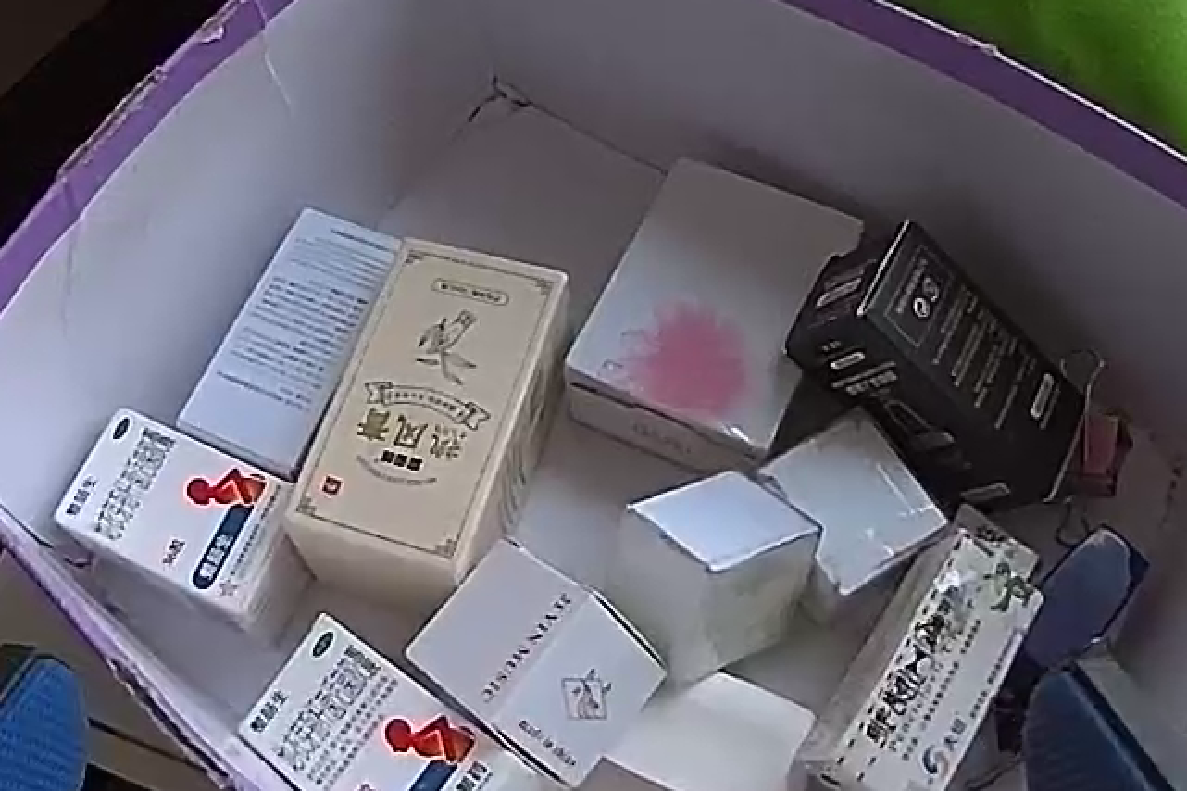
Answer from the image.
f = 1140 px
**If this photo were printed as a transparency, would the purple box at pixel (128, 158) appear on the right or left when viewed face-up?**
left

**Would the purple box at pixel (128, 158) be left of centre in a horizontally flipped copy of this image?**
no

